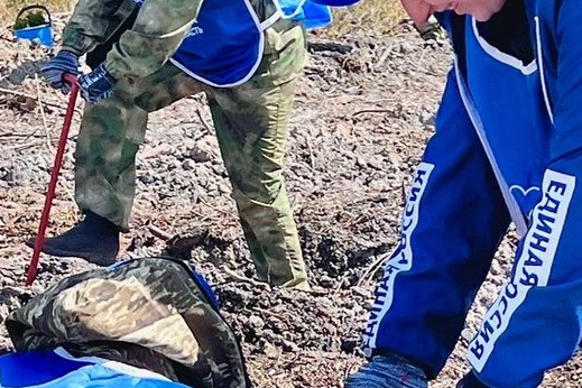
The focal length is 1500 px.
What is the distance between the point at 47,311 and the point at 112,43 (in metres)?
3.85

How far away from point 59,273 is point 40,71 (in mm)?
795

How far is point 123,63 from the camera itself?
5.30 meters

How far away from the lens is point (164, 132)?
317 inches

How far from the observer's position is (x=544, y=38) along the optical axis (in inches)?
81.0

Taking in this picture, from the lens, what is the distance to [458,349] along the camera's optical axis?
207 inches

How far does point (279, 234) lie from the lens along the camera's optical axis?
5.70 metres

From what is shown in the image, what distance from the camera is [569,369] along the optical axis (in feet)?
16.3

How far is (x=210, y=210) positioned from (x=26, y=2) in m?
4.24

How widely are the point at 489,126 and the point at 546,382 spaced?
2699 mm

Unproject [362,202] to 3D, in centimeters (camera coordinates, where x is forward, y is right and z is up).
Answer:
(678, 32, -4)

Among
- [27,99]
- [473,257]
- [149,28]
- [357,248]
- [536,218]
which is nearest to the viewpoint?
[536,218]

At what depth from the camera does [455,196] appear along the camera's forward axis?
2.55 meters

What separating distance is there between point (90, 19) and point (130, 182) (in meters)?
0.68

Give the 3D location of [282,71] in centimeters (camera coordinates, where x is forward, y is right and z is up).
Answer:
(554, -3, 45)

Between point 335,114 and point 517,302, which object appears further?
point 335,114

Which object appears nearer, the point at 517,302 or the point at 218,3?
the point at 517,302

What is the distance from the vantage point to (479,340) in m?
2.16

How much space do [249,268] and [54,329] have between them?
389 centimetres

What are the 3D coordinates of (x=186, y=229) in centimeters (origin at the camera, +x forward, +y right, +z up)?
(672, -47, -16)

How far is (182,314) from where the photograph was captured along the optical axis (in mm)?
2280

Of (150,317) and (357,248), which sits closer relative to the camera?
(150,317)

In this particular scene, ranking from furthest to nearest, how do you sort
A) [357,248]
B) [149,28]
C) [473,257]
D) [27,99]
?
[27,99] > [357,248] > [149,28] > [473,257]
